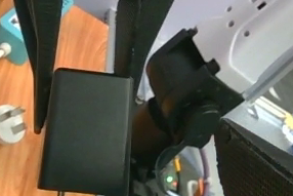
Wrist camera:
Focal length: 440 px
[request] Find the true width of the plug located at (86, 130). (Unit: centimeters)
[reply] 3.0
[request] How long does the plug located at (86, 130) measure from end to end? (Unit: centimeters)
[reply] 4.2
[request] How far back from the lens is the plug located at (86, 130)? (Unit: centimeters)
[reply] 15.6
